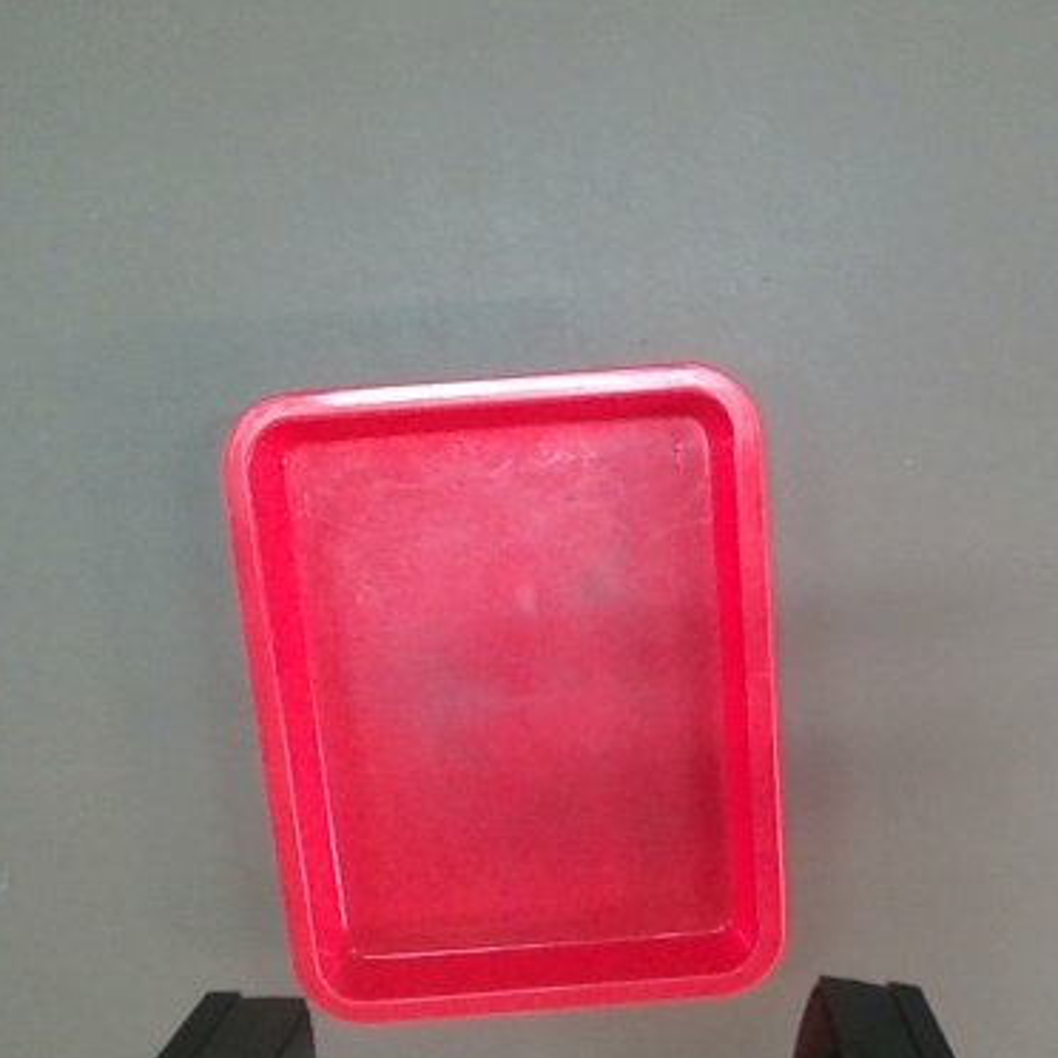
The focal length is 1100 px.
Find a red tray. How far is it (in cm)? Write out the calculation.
Location: (507, 578)
Opposite edges: (487, 382), (532, 1009)
Apparent size = √((532 - 487)² + (1009 - 382)²) = 629 px
True size ≈ 33.1 cm
Depth = focal length × true size / apparent size = 1100 × 33.1 / 629 = 57.9 cm
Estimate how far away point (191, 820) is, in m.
0.601
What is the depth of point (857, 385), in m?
0.562
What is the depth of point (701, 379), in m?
0.537
